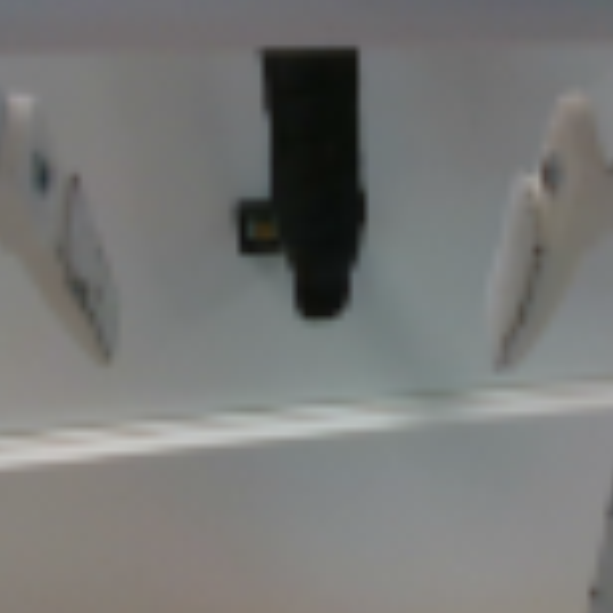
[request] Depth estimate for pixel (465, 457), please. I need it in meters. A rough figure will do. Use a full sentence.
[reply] Pixel (465, 457) lies at roughly 0.41 meters from the camera.
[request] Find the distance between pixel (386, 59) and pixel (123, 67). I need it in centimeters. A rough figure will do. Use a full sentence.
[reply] The straight-line distance between pixel (386, 59) and pixel (123, 67) is 10 centimeters.
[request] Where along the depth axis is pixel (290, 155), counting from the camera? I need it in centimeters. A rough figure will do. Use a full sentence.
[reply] Pixel (290, 155) appears at a camera distance of 26 centimeters.
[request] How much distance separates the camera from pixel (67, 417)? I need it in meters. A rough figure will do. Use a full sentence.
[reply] Measured from the camera, pixel (67, 417) is 0.39 meters away.
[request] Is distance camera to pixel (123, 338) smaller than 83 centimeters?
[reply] Yes
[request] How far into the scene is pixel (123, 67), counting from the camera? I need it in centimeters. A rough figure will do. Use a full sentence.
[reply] Seen from the camera, pixel (123, 67) lies at a depth of 31 centimeters.
